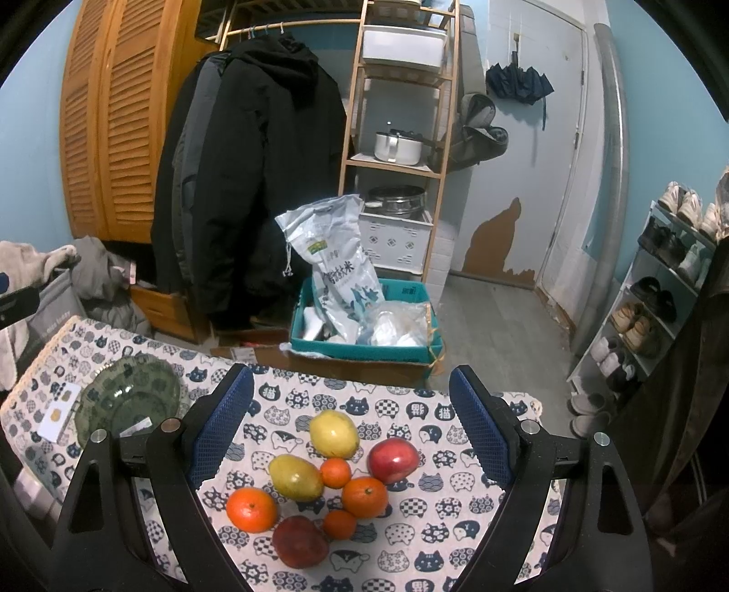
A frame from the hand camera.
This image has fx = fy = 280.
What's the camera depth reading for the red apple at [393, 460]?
0.325 m.

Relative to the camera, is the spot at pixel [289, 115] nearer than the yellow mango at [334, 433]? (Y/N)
N.

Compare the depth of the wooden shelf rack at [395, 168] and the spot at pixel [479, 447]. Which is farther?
The wooden shelf rack at [395, 168].

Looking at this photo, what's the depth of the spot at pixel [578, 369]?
0.944 m.

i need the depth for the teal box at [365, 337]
0.662 m.

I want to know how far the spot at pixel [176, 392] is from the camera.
0.422 m.

